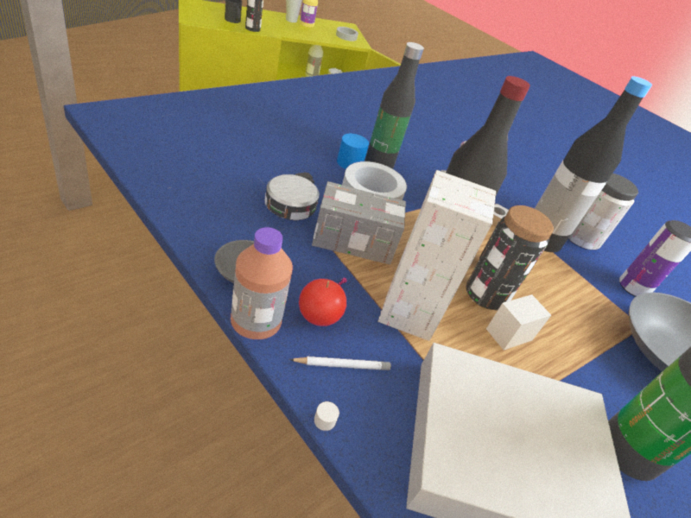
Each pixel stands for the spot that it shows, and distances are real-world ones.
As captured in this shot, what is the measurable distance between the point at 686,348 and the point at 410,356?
17.98 inches

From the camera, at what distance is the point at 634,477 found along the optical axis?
0.579 metres

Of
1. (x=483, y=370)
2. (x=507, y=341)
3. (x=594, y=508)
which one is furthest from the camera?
(x=507, y=341)

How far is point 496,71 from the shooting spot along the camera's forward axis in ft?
5.116

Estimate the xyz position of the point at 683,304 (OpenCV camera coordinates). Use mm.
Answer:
(537, 72, 786)

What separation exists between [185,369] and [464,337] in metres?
1.178

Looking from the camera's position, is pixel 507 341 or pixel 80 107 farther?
pixel 80 107

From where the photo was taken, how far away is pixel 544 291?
31.32 inches

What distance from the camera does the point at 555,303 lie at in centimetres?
77.9

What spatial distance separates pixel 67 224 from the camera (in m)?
1.964

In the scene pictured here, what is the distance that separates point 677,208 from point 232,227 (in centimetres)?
100.3

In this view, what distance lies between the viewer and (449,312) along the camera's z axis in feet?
2.339

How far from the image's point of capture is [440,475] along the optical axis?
479 mm

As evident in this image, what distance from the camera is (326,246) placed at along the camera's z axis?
2.463 feet

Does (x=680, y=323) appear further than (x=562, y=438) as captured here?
Yes

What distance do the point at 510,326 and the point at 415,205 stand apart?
1.050ft

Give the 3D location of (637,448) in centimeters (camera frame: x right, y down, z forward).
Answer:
(32.9, 21.3, 55.7)

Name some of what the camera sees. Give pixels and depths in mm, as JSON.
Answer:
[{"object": "box", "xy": [359, 223], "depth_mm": 715}, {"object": "jar", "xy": [509, 256], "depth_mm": 663}]
